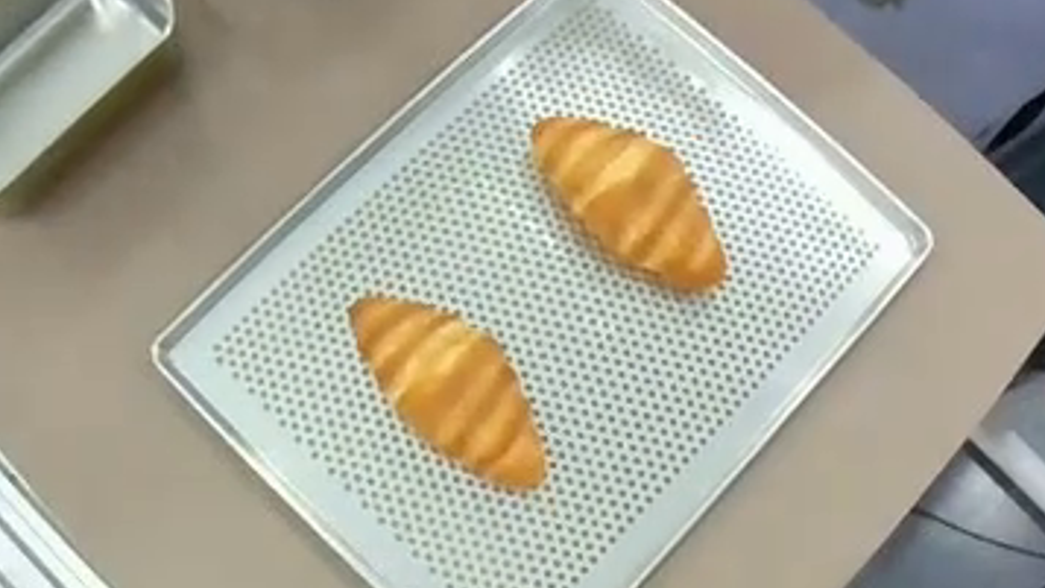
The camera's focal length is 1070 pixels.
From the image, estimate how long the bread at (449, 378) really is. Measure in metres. 0.15 m
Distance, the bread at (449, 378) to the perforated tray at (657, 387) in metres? 0.13 m
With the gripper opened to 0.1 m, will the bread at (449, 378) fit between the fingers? yes
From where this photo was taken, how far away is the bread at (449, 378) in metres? 0.59 m
